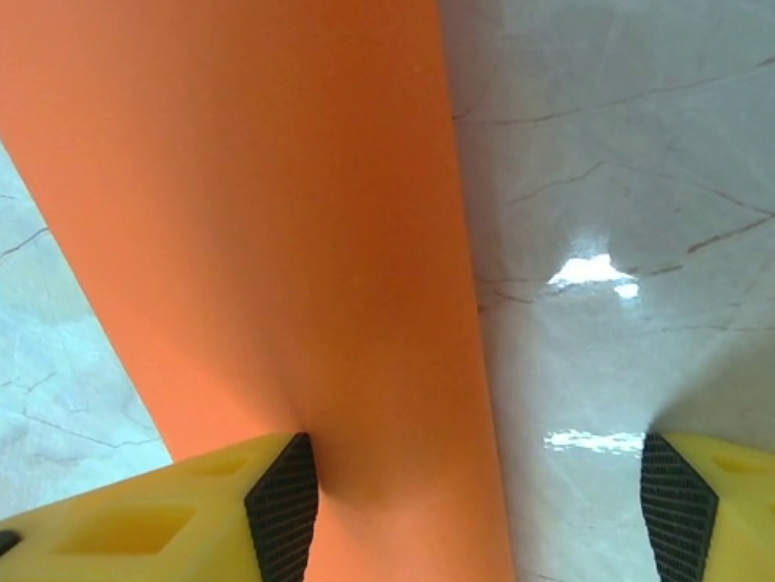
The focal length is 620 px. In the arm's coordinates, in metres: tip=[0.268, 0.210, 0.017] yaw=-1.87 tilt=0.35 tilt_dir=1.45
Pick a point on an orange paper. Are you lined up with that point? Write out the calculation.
Orange paper: pixel (243, 164)
Spot straight below the gripper: (494, 427)
Offset right in the picture ≈ -0.035 m
Offset up in the picture ≈ 0.043 m
Picture right, in the arm's axes = (cos(yaw), sin(yaw)) = (cos(-1.87), sin(-1.87)) = (-0.295, -0.956)
Picture up, in the arm's axes = (-sin(yaw), cos(yaw)) = (0.956, -0.295)
Move = offset right × picture right + offset up × picture up = -0.035 × (-0.295, -0.956) + 0.043 × (0.956, -0.295) = (0.051, 0.021) m
New position = tip + move = (0.268, 0.210) + (0.051, 0.021) = (0.319, 0.231) m
Distance to move = √(0.051² + 0.021²) = 0.055 m
Lined up (within 0.02 m)? 0.055 ≥ 0.02, so no
